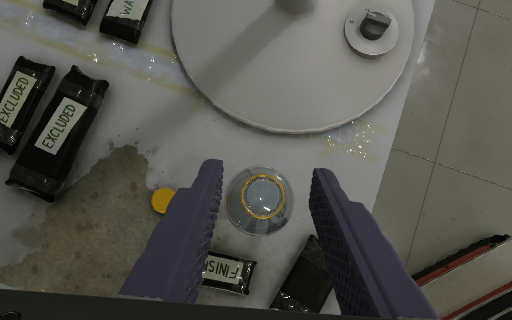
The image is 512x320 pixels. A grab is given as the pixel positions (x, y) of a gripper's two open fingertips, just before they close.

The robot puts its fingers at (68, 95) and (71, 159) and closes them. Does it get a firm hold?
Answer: No

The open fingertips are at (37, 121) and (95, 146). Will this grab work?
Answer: Yes

